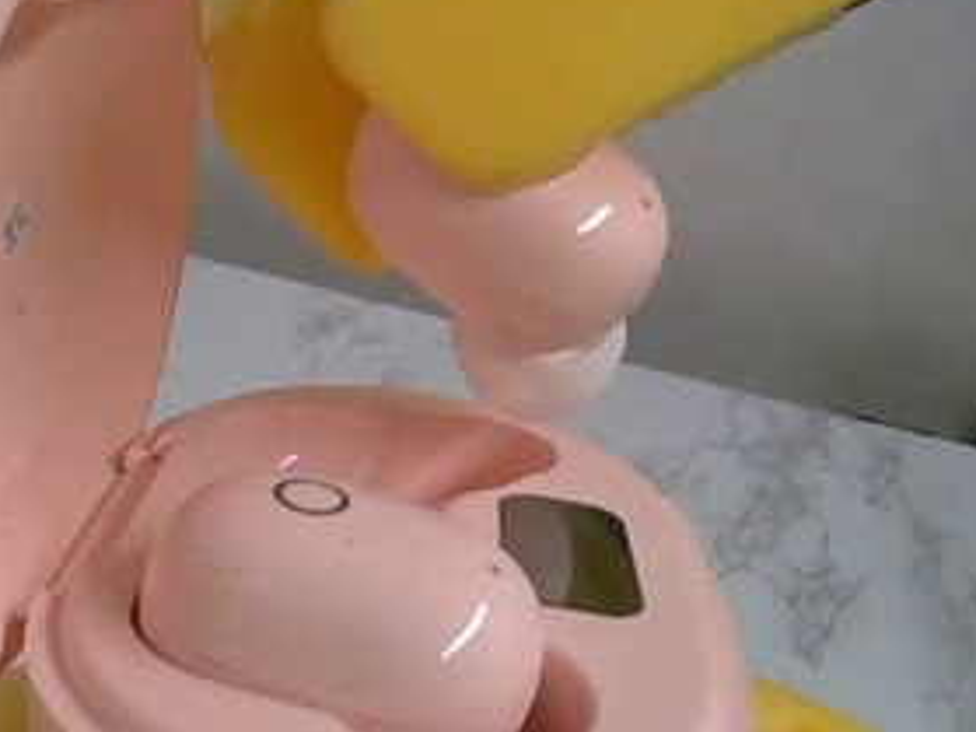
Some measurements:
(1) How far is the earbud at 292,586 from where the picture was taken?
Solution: approx. 6.5 centimeters
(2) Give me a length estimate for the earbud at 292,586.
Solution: approx. 2.0 centimeters
